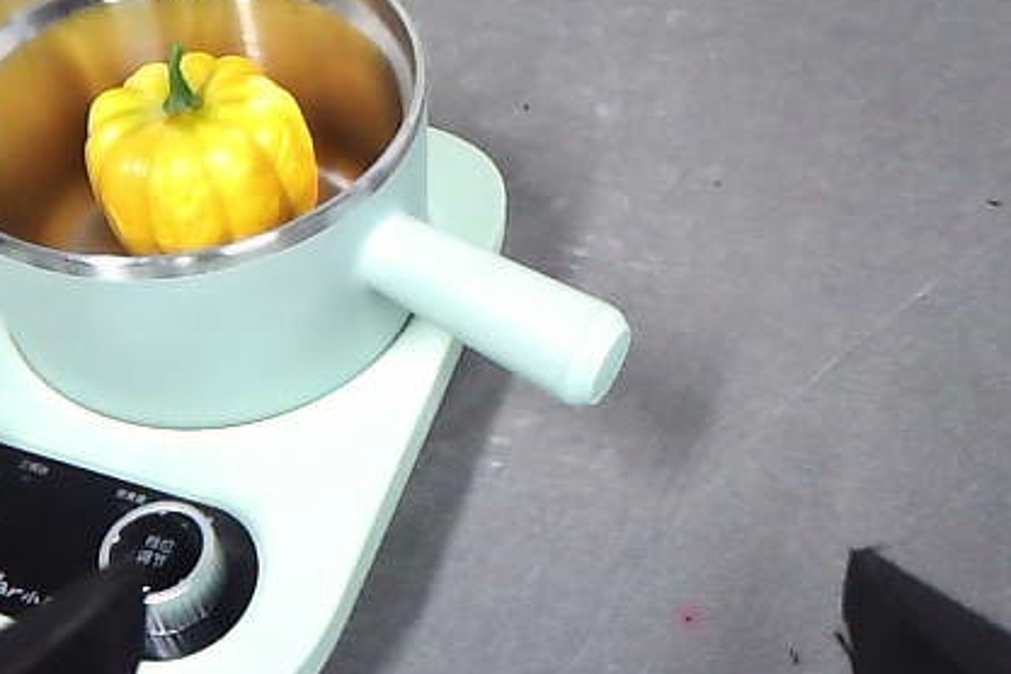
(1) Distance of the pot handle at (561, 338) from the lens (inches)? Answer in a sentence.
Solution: The estimated depth of the pot handle at (561, 338) from the camera is 12.1 in.
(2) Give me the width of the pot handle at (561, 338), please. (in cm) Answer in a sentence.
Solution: Width-wise, the pot handle at (561, 338) comes in at 2.7 cm.
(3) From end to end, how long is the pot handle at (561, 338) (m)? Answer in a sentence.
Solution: In the real world, the longest dimension of the pot handle at (561, 338) is about 0.086 m.
